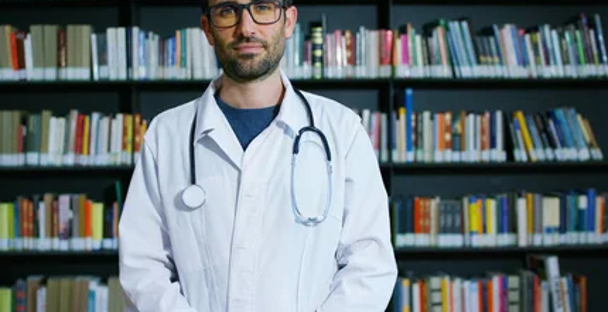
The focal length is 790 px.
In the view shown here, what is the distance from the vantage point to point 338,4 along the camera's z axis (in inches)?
161

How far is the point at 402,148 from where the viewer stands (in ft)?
12.4

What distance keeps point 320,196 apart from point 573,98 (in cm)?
296

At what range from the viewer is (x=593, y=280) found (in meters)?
4.24

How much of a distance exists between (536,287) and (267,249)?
103 inches

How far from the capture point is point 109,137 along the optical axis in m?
3.73

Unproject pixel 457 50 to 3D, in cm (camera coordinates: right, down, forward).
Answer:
(74, -51, 382)

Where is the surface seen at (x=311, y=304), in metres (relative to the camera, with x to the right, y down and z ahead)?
(0.02, 0.30, 1.59)

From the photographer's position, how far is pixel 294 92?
1.71m

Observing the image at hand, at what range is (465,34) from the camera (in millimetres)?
3813

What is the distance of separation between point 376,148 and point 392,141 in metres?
0.08

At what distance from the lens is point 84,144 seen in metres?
3.71

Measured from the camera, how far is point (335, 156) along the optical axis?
165 cm

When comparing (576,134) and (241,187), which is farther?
(576,134)

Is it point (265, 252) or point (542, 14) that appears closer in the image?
point (265, 252)

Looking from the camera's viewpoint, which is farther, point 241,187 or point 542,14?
point 542,14

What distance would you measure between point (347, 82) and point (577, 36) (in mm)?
1131

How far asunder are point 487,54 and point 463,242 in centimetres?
91

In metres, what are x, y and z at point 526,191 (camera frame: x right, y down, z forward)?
(1.16, 0.18, 4.17)

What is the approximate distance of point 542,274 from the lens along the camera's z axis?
12.9 ft

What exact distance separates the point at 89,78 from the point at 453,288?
6.59 ft
